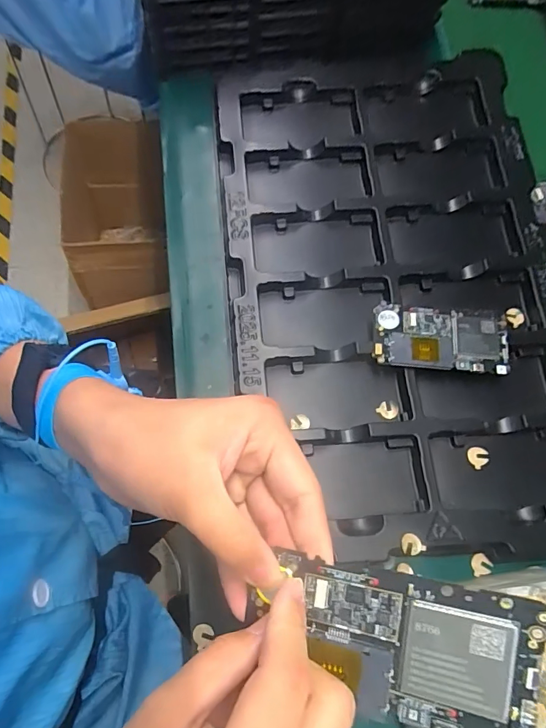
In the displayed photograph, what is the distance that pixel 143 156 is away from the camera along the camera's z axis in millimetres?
1151

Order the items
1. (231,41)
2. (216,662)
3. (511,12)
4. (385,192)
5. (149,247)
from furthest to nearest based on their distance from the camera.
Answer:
(149,247) → (511,12) → (231,41) → (385,192) → (216,662)

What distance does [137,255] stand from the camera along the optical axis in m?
0.947

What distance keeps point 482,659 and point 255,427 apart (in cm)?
14.0

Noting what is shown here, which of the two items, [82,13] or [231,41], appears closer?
[231,41]

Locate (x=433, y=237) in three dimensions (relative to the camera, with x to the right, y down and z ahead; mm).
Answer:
(159, -118, 510)

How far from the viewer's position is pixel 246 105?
1.866 feet

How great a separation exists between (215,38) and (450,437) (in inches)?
20.12

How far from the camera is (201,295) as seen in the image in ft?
1.504

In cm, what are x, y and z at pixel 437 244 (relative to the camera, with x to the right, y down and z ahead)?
(16.3, -11.1, 50.6)

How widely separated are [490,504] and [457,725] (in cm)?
25.6

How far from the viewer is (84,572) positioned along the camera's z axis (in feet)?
1.069

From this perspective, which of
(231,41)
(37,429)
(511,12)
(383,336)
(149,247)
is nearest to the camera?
(37,429)

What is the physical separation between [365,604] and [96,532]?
34.2 cm

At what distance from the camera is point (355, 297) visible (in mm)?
478

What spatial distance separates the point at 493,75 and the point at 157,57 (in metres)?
0.388

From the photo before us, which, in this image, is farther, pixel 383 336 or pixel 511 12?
pixel 511 12

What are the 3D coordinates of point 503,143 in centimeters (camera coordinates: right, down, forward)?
(24.0, -22.2, 56.6)

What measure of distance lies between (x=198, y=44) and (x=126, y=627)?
65.9cm

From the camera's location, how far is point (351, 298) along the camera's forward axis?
478 mm

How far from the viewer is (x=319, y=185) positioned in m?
0.525

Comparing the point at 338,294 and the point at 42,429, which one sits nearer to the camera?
the point at 42,429

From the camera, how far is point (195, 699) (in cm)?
15.2
